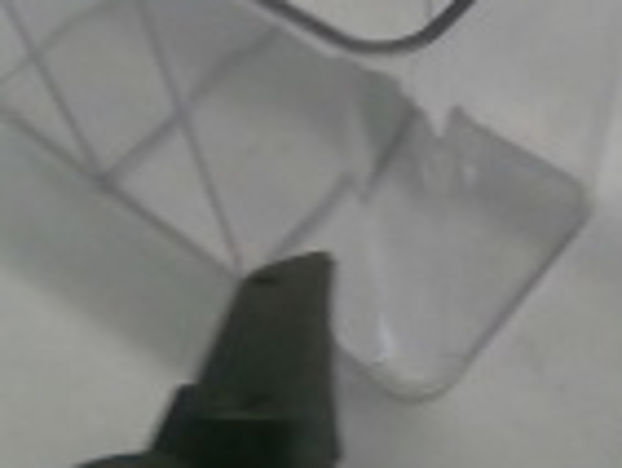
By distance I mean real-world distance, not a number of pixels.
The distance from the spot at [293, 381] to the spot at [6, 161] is 15.7 cm.
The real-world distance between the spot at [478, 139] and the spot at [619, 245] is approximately 5.9 cm.
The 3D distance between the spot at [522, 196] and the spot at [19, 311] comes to 10.1 cm.
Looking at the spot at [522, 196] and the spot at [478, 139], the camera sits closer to the spot at [478, 139].
